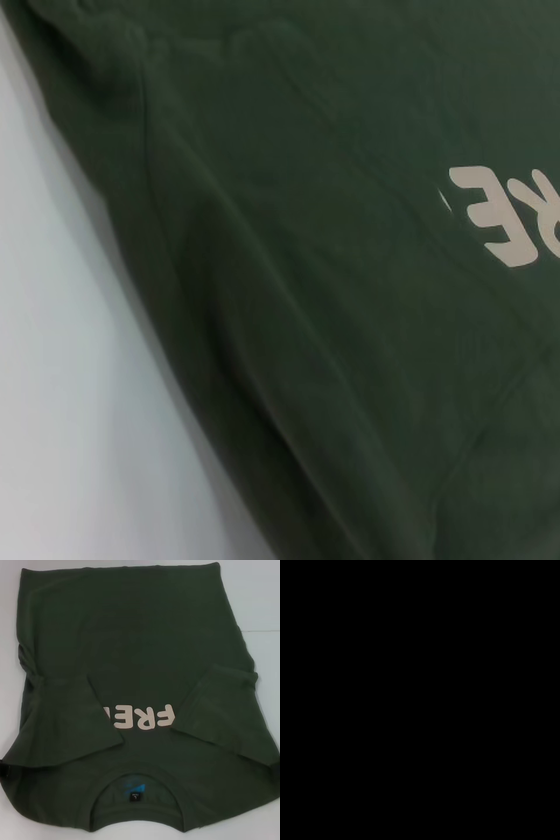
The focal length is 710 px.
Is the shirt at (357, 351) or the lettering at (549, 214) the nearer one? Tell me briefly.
The shirt sits closer.
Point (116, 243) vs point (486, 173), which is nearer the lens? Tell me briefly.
Point (116, 243) is closer.
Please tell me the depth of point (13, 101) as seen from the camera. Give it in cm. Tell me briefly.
Estimated at 23.6cm.
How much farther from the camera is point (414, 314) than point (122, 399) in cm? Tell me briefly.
6.5cm behind.
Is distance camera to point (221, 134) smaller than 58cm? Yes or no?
Yes
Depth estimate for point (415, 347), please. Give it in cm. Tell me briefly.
Roughly 26.7cm from the viewpoint.
